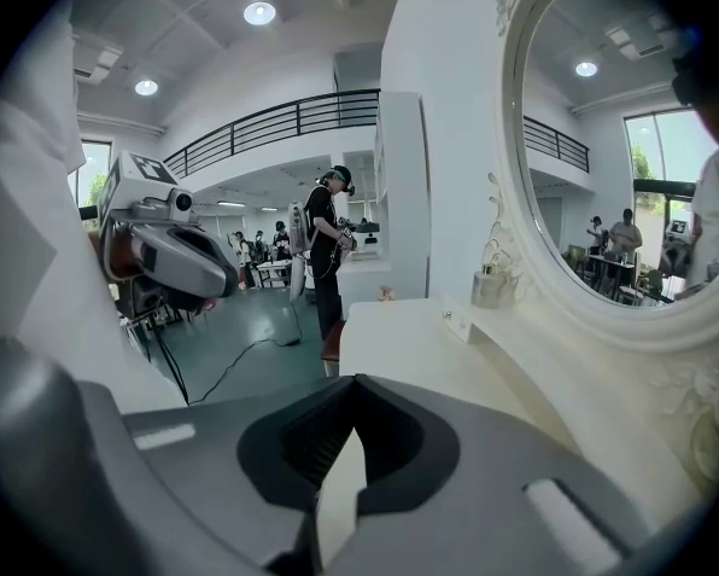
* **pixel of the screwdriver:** No screwdriver in this image
